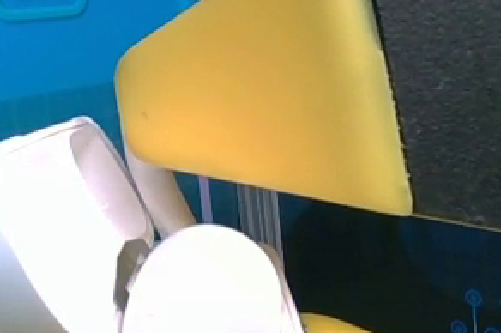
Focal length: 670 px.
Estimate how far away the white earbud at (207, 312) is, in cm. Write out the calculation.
Physical size ≈ 1.5 cm
Edges: (127, 306), (283, 318)
Size in pixels = √((283 - 127)² + (318 - 306)²) = 156 px
Depth = focal length × physical size / size in pixels = 670 × 1.5 / 156 = 6.4 cm
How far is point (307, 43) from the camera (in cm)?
7.3
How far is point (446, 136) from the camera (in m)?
0.071
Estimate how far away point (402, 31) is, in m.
0.071
